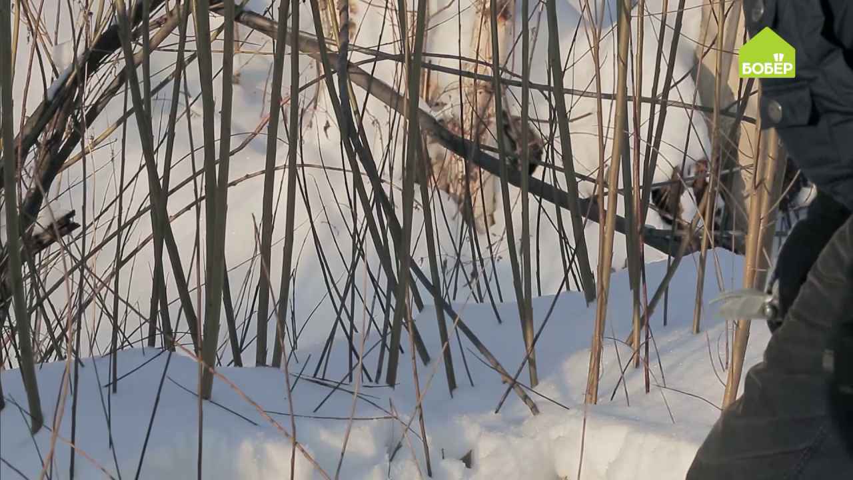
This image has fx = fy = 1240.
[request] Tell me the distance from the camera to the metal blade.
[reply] 1.26 metres
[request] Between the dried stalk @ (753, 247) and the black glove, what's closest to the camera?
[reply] the black glove
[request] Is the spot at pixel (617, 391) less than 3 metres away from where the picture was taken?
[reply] yep
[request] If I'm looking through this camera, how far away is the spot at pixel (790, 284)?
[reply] 1.26 metres
